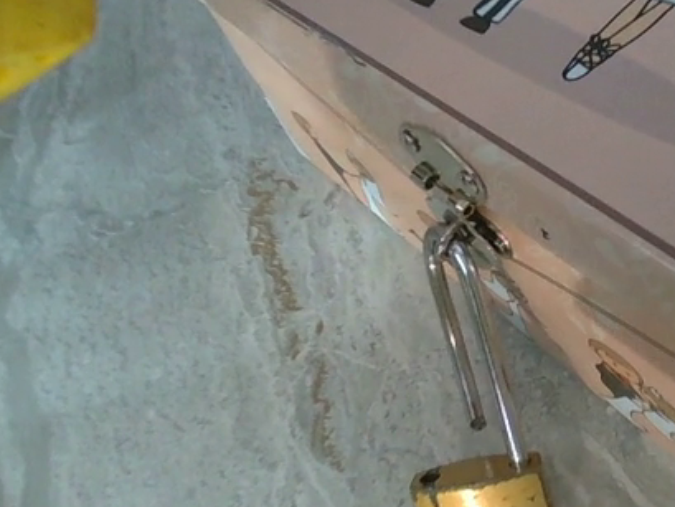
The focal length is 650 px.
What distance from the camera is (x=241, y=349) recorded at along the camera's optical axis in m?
0.207

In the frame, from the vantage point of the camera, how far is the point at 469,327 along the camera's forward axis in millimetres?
181

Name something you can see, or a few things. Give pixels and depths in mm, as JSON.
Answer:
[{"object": "marbled worktop", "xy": [80, 324], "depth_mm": 239}]

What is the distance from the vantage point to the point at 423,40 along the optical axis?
0.400 ft

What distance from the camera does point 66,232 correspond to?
268 millimetres

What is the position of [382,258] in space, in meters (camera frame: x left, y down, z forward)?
(-0.015, 0.002, 0.205)

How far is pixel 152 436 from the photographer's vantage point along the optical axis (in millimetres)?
201

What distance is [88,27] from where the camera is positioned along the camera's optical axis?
6.64 inches

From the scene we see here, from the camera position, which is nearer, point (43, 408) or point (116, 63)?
point (43, 408)

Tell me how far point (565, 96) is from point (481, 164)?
17mm

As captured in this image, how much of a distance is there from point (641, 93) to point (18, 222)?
257 millimetres

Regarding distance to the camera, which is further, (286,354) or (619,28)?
(286,354)

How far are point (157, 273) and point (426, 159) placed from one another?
0.466 ft

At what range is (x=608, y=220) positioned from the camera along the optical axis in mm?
88

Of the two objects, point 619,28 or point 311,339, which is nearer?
point 619,28

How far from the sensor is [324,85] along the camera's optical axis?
14.9cm

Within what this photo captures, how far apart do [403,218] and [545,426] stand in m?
0.069

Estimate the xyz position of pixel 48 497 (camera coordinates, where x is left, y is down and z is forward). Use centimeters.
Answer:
(8.9, 7.6, 20.4)
